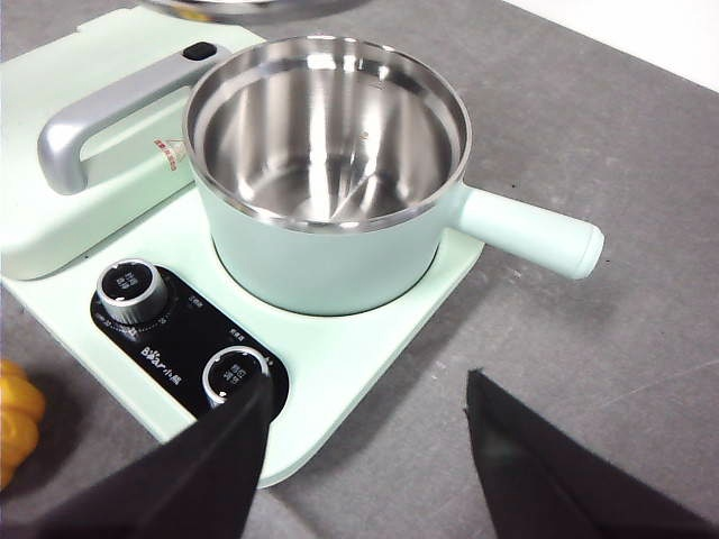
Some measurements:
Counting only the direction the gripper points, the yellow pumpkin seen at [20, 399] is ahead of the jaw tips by 13 centimetres.
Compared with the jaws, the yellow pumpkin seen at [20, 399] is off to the left.
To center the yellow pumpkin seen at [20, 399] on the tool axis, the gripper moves 19 centimetres to the left and 10 centimetres down.
